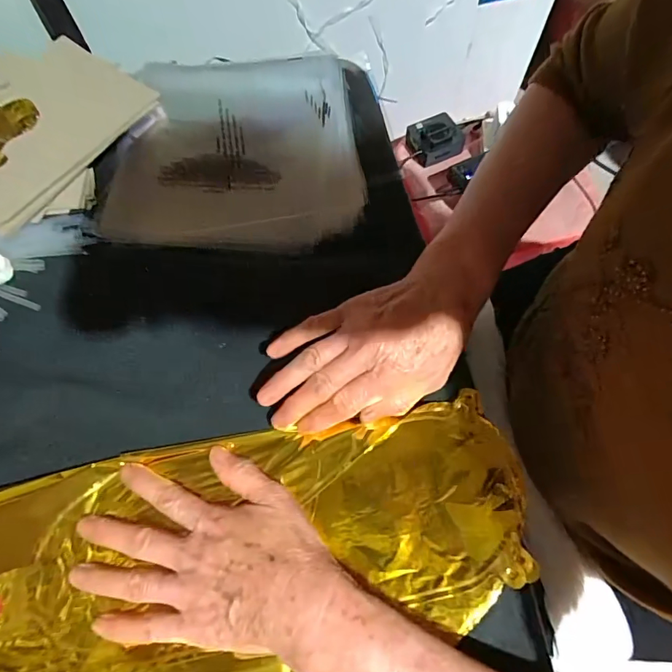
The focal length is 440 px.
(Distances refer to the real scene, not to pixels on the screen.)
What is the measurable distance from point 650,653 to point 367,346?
0.412 m

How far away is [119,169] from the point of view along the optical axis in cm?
43.3

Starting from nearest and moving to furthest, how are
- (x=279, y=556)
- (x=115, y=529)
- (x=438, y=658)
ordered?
1. (x=438, y=658)
2. (x=279, y=556)
3. (x=115, y=529)

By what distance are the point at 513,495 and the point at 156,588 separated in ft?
0.816

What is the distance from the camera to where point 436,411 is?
1.124ft

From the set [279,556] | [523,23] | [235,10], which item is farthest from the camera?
[523,23]

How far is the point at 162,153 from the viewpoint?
429 millimetres

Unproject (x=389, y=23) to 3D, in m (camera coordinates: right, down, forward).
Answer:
(0.079, -0.469, 0.653)

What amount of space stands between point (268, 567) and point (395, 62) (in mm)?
749

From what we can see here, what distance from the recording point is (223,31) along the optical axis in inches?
23.75

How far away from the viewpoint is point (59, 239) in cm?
40.2

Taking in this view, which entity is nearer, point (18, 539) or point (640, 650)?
point (18, 539)

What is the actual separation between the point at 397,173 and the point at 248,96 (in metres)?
0.176

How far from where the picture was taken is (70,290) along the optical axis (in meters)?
0.391

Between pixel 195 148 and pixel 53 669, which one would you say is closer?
pixel 53 669

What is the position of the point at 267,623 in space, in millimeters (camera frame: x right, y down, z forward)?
(-40, 167, 263)

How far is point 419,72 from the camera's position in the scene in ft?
2.429

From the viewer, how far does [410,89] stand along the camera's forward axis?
2.512 feet

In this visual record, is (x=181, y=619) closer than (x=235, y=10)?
Yes

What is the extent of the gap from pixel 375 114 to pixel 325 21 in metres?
0.275

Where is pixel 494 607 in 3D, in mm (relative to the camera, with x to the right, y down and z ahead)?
(104, 179, 299)

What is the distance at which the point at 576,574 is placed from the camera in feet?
1.326

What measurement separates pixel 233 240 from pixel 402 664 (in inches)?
12.95
